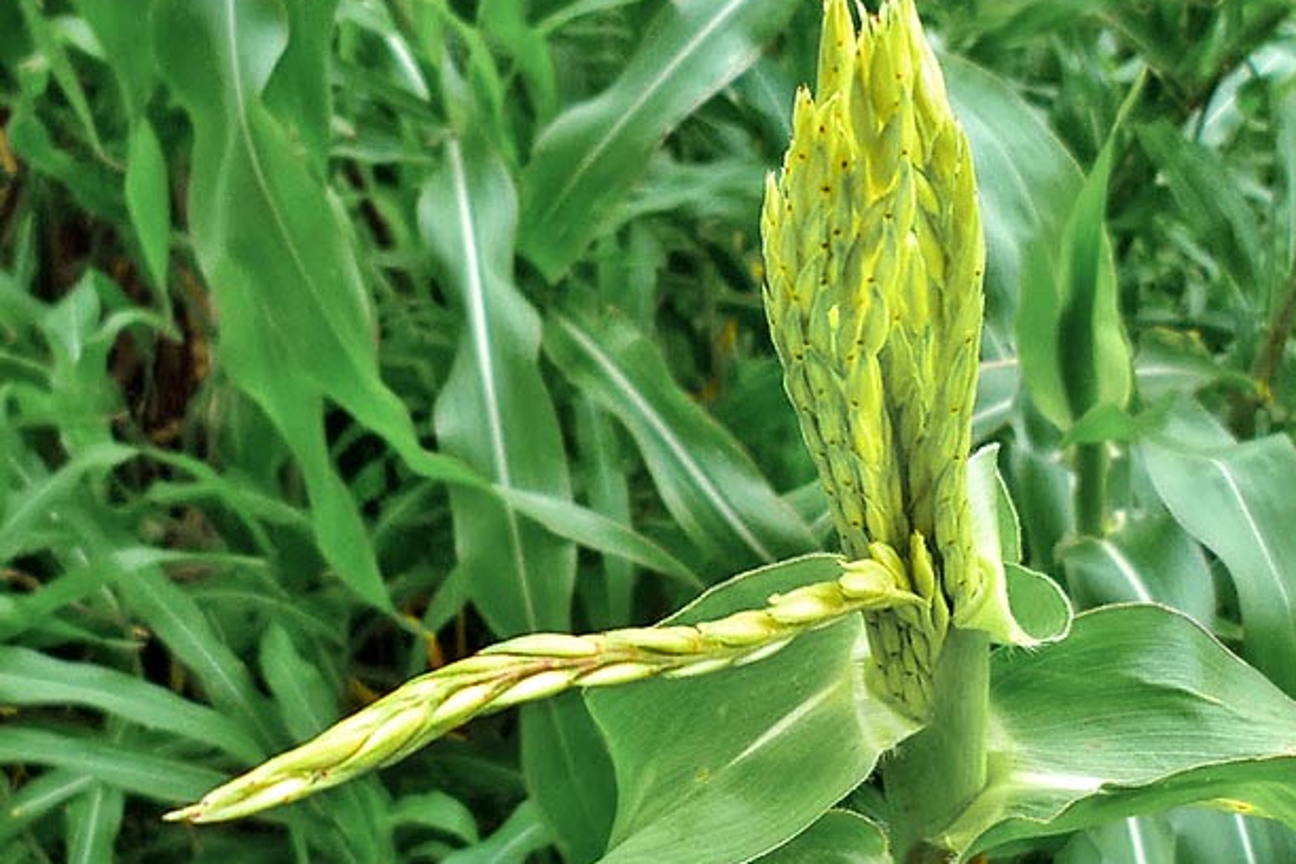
the narrow pointed leaf @ (496, 397) width across	5.8 cm.
